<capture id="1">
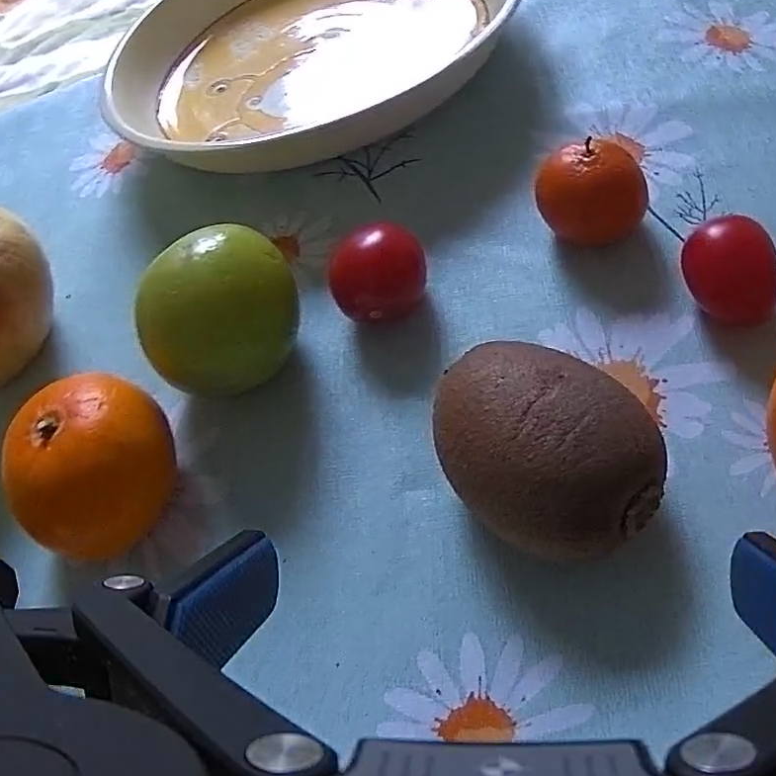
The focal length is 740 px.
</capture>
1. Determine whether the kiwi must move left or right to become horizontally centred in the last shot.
left
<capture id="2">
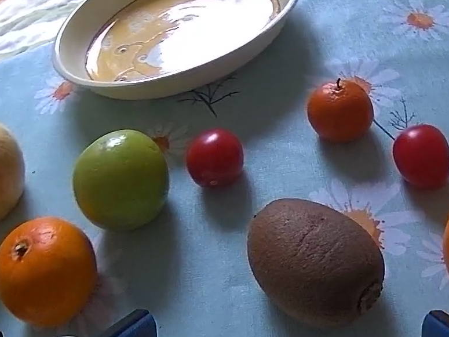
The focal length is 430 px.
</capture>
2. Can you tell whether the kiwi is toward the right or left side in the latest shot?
right
